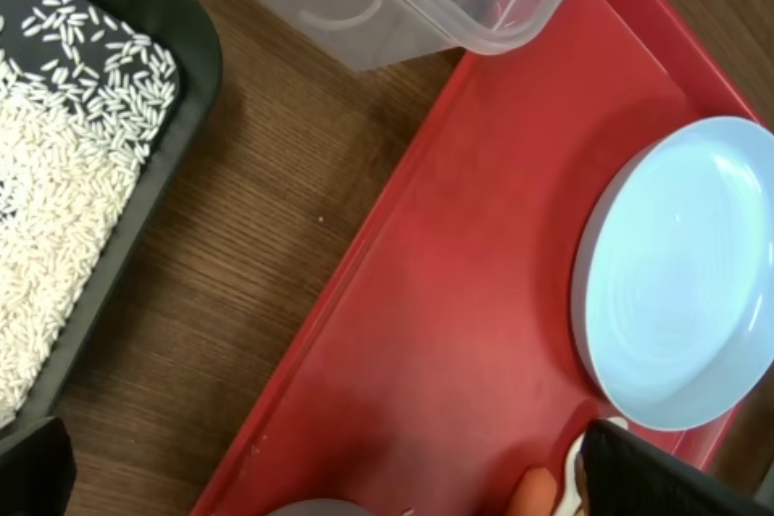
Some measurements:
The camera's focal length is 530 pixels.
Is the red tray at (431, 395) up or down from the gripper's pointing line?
down
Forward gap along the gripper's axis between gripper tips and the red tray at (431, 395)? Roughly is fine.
approximately 0.14 meters
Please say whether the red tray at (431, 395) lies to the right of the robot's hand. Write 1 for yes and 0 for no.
1
